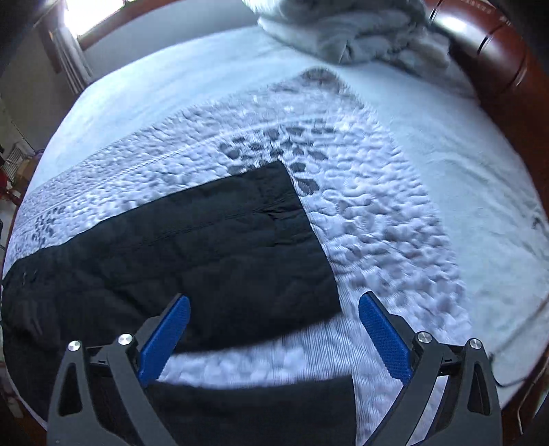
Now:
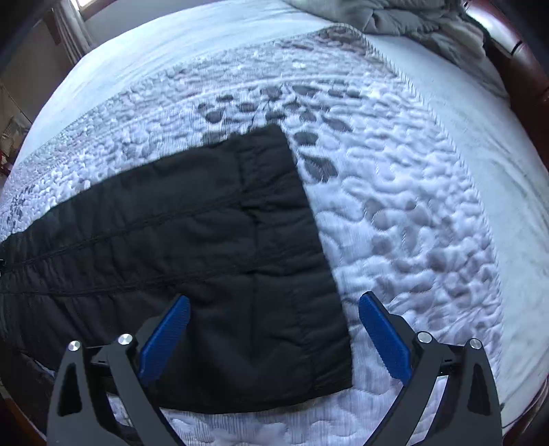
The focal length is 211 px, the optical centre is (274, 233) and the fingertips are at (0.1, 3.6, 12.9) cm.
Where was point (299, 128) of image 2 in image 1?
[293, 160]
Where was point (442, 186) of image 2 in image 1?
[393, 187]
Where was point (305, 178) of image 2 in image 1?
[300, 192]
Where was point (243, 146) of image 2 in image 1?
[260, 175]
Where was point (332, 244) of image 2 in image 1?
[319, 229]
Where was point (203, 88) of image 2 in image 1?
[219, 130]
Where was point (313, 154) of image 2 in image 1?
[303, 177]
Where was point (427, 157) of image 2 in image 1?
[383, 168]
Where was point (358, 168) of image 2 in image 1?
[332, 184]
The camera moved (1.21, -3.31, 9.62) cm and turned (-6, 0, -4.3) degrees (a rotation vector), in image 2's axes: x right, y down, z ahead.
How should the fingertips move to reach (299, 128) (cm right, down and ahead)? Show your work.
In image 1: (293, 160)
Lens distortion: small
Corrected for the turn = (293, 160) rotated by (6, 0, 4.3) degrees = (300, 136)
Shift in y = 136 - 128 = 8 px, too small to triangulate
Estimated depth ~ 18.0 cm
Right of the camera ~ 2.4 cm
Down from the camera ~ -10.0 cm
Offset = (right, down, depth) - fingertips = (2.4, -10.0, 18.0) - (0.1, 3.6, 12.9) = (2.3, -13.6, 5.1) cm
Between the fingers? no
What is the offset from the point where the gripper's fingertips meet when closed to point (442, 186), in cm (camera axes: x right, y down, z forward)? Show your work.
In image 1: (393, 187)
Lens distortion: too large to triangulate
Estimated depth ~ 14.5 cm
Right of the camera ~ 15.5 cm
Down from the camera ~ -4.4 cm
Offset = (right, down, depth) - fingertips = (15.5, -4.4, 14.5) - (0.1, 3.6, 12.9) = (15.4, -8.0, 1.6) cm
Between the fingers? no
